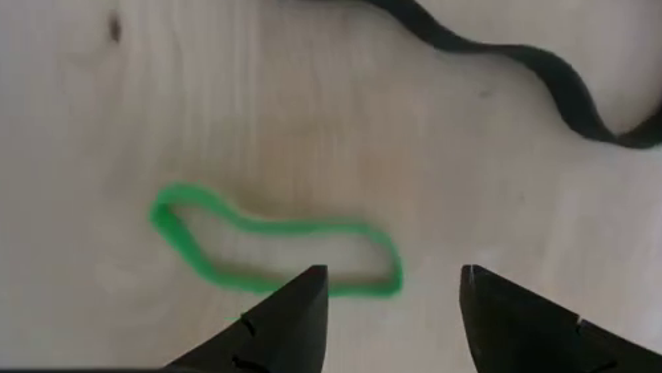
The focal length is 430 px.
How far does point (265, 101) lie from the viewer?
4.50 inches

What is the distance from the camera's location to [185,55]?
0.357ft

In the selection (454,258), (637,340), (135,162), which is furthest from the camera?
(637,340)

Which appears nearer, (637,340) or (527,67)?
(527,67)

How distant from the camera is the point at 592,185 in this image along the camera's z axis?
0.135 meters

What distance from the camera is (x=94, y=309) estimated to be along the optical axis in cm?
12.3

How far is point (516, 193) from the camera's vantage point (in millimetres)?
132

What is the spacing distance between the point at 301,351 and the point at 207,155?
62 mm

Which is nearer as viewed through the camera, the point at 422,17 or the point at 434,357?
the point at 422,17

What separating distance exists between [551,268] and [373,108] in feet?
0.274

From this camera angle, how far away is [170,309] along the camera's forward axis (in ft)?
0.413

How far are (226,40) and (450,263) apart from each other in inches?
3.63

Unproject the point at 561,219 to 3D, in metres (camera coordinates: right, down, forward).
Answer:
(0.076, 0.011, 0.137)

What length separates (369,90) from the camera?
117 mm

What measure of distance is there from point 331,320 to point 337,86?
72 millimetres

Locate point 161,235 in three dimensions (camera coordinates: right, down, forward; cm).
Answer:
(-4.7, 1.4, 12.0)

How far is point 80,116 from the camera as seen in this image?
109 millimetres

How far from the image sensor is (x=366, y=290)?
13.3cm

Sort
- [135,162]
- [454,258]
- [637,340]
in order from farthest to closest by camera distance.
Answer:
1. [637,340]
2. [454,258]
3. [135,162]

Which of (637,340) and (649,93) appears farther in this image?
(637,340)

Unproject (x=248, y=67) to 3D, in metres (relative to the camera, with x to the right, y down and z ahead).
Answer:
(-0.021, -0.030, 0.112)

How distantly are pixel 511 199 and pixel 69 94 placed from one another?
0.125 metres

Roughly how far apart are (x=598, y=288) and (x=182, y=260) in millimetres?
141
